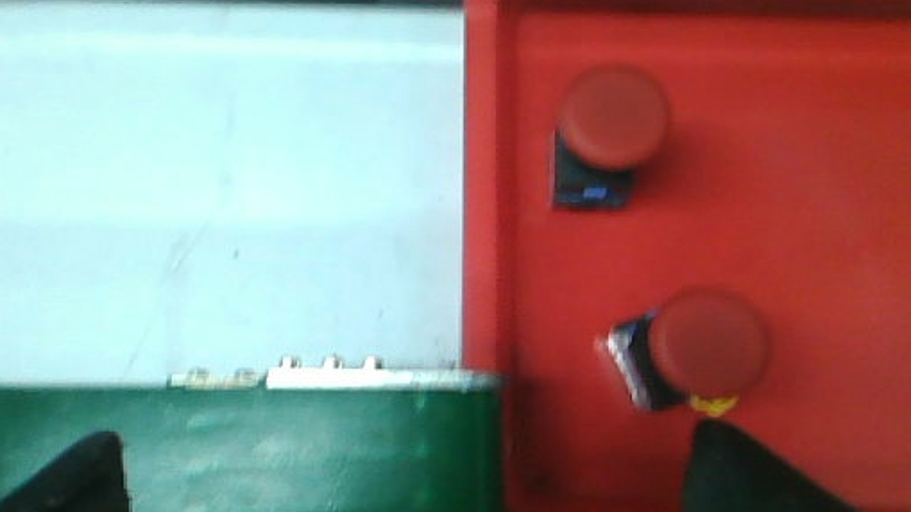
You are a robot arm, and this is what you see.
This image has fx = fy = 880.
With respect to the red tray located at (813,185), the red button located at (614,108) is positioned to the left in the frame.
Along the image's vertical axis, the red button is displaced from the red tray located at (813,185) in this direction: up.
